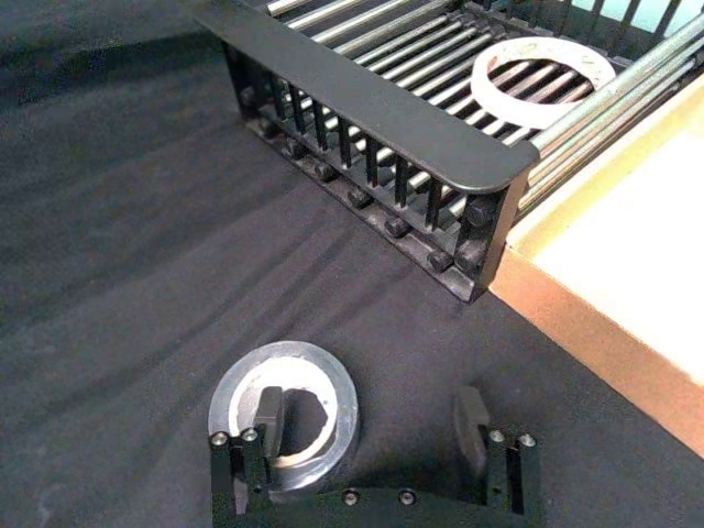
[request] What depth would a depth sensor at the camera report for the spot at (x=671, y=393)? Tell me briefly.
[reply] 0.164 m or so.
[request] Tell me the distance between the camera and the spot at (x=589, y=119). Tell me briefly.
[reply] Roughly 0.190 m from the viewpoint.
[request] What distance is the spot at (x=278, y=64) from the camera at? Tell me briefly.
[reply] Its depth is about 0.208 m.
